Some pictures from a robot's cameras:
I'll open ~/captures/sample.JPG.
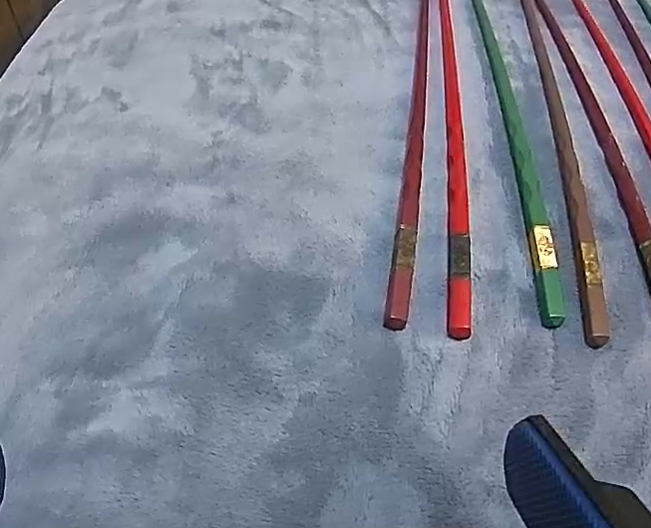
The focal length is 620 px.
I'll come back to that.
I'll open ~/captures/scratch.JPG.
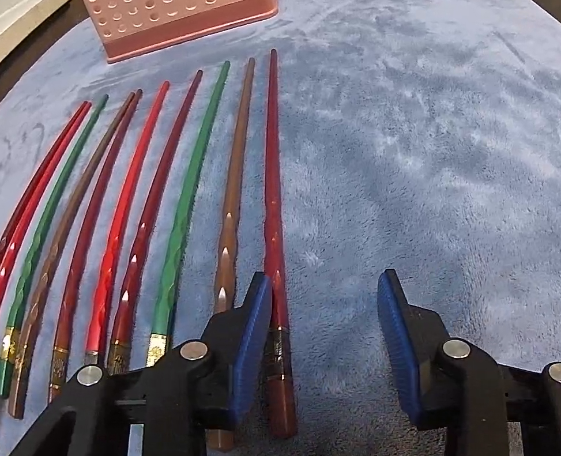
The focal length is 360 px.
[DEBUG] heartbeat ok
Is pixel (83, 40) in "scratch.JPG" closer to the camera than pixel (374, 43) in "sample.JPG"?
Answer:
nope
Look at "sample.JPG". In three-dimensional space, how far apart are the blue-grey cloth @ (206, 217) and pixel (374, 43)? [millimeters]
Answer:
136 mm
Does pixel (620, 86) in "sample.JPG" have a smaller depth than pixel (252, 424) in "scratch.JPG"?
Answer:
nope
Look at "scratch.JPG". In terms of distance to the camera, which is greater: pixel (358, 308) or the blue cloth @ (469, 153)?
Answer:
the blue cloth @ (469, 153)
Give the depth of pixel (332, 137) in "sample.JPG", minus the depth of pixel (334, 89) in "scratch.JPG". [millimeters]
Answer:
56 mm
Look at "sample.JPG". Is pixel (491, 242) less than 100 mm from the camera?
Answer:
nope
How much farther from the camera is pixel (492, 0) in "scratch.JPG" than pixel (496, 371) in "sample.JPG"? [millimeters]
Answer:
67 mm
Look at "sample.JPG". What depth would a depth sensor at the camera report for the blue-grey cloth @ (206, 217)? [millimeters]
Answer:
235 mm
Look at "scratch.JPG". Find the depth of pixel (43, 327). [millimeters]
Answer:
151 mm
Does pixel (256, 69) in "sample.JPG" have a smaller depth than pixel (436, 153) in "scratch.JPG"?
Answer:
nope
